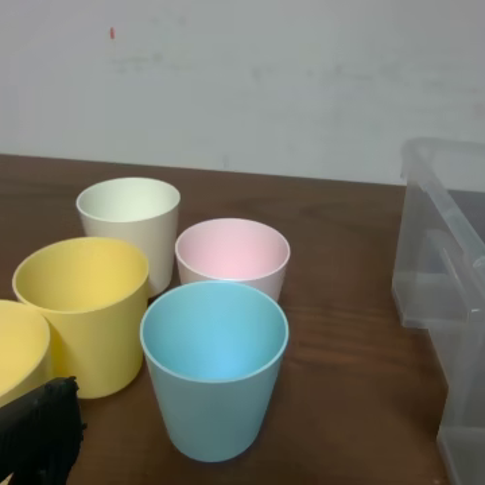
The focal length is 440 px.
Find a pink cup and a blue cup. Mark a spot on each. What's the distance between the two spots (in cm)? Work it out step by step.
Pink cup: at (231, 249), depth ~ 36.8 cm
Blue cup: at (216, 328), depth ~ 27.8 cm
Difference in the image plane ~ 4.8 cm
Depth difference = 36.8 - 27.8 = 9.0 cm
Straight-line distance = sqrt(difference in the image plane**2 + depth difference**2) = sqrt(4.8**2 + 9.0**2) = 10.2 cm
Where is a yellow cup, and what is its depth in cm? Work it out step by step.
Pixel: (81, 276)
Edges: (64, 242), (132, 379)
Size in pixels = sqrt((132 - 64)**2 + (379 - 242)**2) = 153 px
Physical size ~ 10.6 cm
Depth = focal length * physical size / size in pixels = 440 * 10.6 / 153 = 30.5 cm
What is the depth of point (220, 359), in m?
0.287
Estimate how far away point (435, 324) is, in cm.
34.0
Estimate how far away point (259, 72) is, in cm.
53.3
